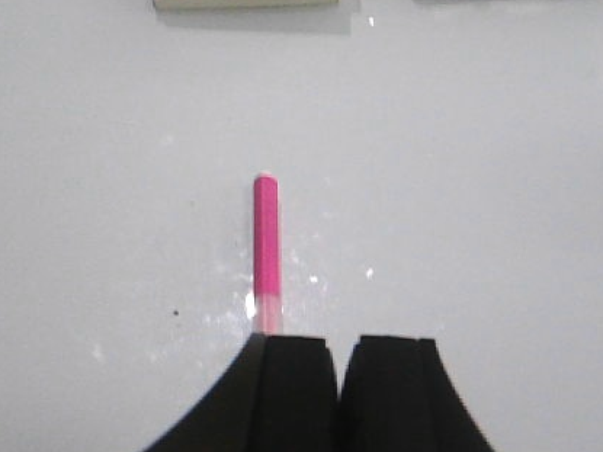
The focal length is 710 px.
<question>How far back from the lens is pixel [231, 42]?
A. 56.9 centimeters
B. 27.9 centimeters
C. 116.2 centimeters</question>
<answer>A</answer>
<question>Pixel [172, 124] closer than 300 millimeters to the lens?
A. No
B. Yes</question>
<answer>A</answer>
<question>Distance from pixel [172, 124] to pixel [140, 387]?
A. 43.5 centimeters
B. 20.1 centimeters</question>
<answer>B</answer>
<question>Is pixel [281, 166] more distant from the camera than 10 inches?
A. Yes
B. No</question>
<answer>A</answer>
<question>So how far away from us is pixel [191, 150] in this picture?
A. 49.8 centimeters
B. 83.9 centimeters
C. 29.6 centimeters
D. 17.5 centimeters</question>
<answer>A</answer>
